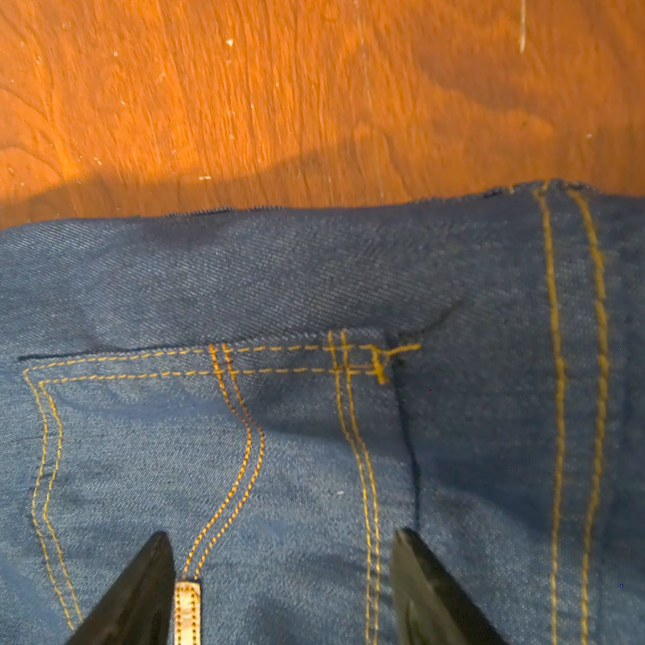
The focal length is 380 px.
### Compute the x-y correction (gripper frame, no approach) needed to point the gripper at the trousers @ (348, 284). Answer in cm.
1.6 cm to the right, then 5.7 cm up

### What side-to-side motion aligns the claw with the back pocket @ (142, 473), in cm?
5.0 cm to the left

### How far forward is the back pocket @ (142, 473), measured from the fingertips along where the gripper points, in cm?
4.2 cm

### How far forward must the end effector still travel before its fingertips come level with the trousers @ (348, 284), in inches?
0.9 in

